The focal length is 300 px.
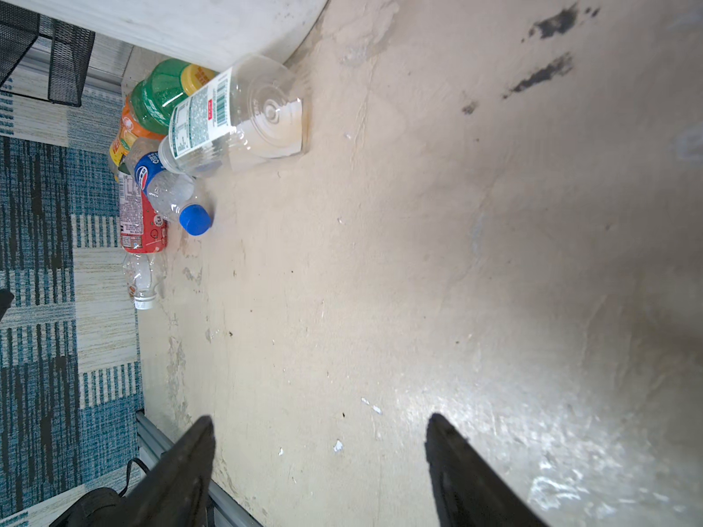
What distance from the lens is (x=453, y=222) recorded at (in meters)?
0.157

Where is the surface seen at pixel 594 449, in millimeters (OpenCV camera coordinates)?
(93, 68, 127)

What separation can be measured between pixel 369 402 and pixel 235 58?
256mm

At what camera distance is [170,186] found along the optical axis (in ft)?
1.036

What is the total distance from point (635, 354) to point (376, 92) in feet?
0.550

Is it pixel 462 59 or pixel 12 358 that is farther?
pixel 12 358

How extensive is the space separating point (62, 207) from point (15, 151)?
0.404 ft

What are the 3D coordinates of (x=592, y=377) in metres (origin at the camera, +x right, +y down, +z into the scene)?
(0.092, 0.041, 0.127)

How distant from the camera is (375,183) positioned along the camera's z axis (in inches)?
7.35

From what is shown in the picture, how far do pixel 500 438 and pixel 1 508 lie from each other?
2.755 ft

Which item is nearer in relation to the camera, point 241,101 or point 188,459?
point 188,459

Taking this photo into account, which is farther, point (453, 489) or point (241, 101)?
point (241, 101)

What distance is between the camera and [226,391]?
333mm

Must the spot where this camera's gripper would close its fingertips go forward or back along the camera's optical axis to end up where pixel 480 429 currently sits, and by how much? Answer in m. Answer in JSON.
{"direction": "forward", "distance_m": 0.060}

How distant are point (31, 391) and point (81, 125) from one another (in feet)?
1.758

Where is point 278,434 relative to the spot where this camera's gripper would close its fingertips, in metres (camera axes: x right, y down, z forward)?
(-0.056, 0.096, 0.173)

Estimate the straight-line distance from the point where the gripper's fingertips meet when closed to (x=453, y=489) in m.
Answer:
0.040

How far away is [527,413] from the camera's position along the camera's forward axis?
0.141m

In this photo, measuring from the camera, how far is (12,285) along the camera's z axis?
50.3 cm

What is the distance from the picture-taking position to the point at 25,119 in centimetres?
53.6

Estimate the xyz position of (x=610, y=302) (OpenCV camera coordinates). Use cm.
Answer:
(9.5, 1.4, 12.2)

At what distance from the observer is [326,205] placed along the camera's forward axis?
0.215 metres

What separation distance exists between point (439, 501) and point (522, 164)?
0.410 ft

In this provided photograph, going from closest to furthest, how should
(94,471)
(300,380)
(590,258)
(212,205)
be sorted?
(590,258), (300,380), (212,205), (94,471)

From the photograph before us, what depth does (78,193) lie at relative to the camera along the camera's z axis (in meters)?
0.593

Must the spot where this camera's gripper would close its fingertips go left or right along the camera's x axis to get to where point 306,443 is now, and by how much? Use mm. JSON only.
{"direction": "left", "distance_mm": 27}

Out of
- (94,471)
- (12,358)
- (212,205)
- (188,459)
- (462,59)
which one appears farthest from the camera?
(94,471)
